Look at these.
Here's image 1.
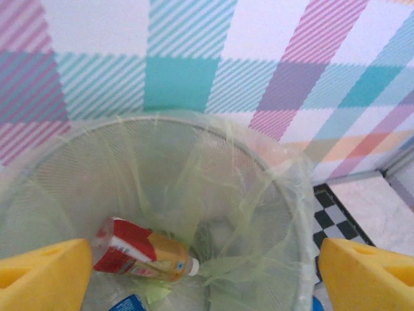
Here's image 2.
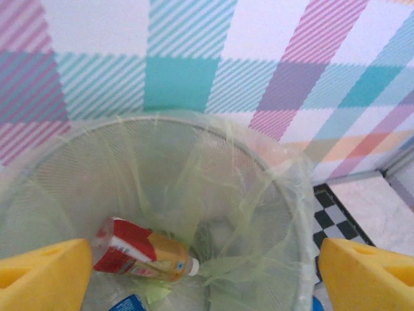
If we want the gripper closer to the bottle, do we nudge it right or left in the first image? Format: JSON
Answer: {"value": "left"}
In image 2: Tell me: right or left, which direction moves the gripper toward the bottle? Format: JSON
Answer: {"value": "left"}
